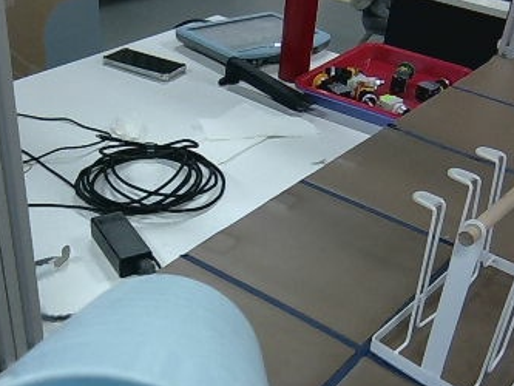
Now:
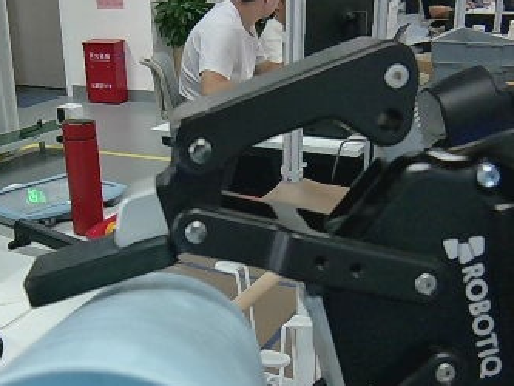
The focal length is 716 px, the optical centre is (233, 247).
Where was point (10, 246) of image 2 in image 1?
[220, 82]
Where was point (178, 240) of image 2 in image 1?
moved
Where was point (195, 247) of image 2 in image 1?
moved
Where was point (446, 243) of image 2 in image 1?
out of view
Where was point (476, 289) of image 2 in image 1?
out of view
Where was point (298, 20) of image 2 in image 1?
out of view
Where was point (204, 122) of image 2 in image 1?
moved
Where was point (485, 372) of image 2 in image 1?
out of view
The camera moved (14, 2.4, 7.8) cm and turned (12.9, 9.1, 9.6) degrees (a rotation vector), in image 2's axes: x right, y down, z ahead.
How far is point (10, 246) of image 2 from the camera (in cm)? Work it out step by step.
Match in image 1: (220, 82)
Lens distortion: small
Without the rotation = (220, 82) rotated by (-12.9, -9.1, -9.6) degrees = (93, 258)
Parallax in x = 93 − 10 = 83 px
Pixels from centre = 93 − 233 = -140 px
Depth = (focal length × move right − pixels from centre × move ahead) / parallax = (716 × 14 − (-140) × 7.8) / 83 = (10024 − (-1092)) / 83 = 11116 / 83 = 133.9 cm
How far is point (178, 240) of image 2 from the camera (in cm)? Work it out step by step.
Match in image 1: it moved, so can't triangulate
Depth ≈ 17.5 cm
